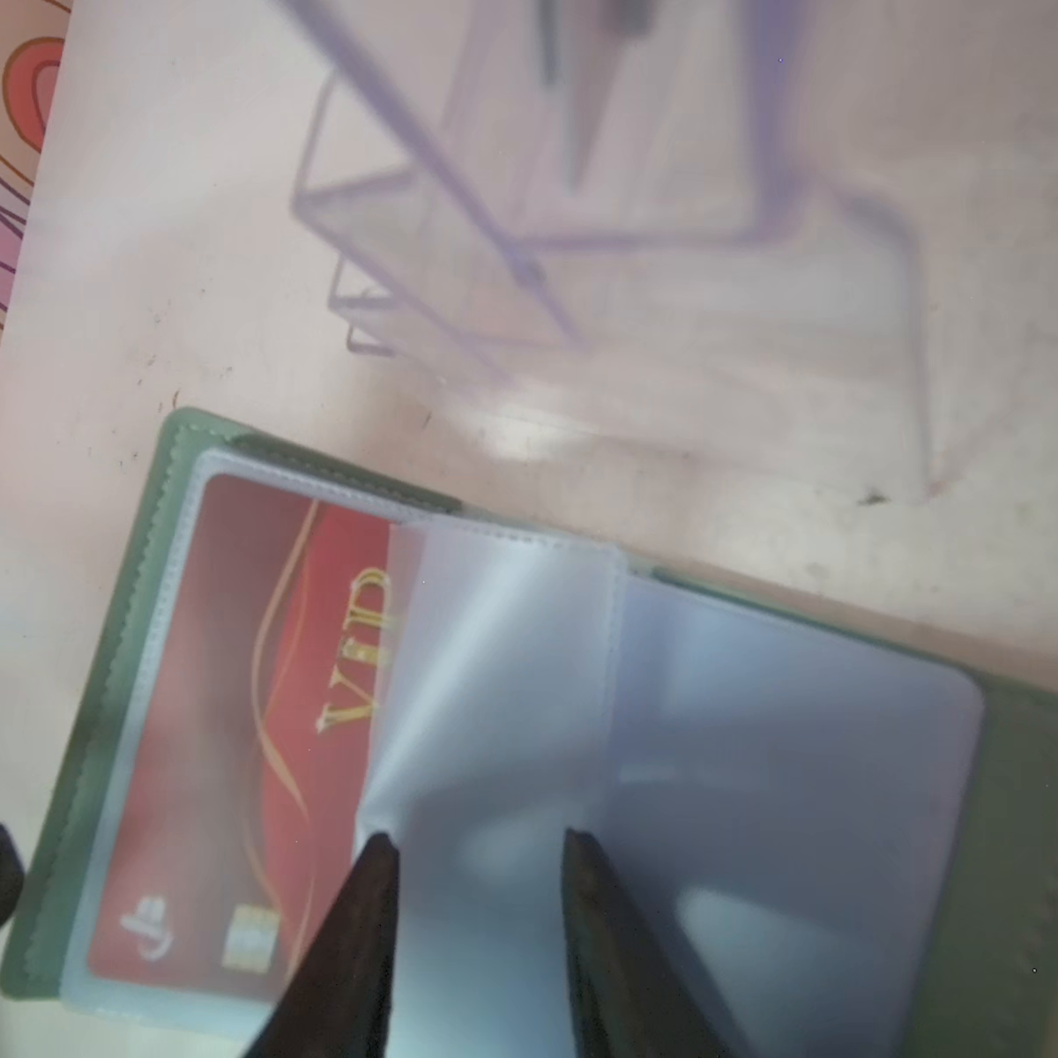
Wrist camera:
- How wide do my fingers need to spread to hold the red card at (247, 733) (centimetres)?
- around 4.0 centimetres
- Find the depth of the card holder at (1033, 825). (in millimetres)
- around 70 millimetres
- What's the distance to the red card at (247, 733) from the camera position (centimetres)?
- around 10.7 centimetres
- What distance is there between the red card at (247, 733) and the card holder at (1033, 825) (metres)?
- around 0.114 metres
